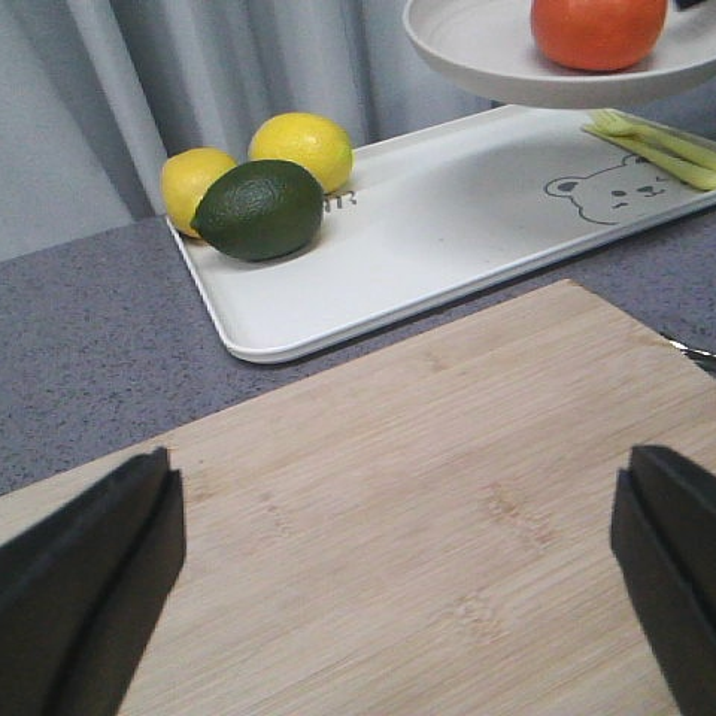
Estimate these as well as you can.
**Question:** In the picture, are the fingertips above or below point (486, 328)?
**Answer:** below

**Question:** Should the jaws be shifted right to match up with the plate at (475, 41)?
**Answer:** yes

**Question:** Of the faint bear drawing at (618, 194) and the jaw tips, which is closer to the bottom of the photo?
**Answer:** the jaw tips

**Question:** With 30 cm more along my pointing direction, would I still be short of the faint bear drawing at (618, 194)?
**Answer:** yes

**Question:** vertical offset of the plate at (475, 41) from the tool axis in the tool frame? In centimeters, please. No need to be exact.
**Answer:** up 8 cm

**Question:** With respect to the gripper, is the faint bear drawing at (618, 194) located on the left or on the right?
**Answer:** right

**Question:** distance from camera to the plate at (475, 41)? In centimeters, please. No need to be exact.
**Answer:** 46 cm

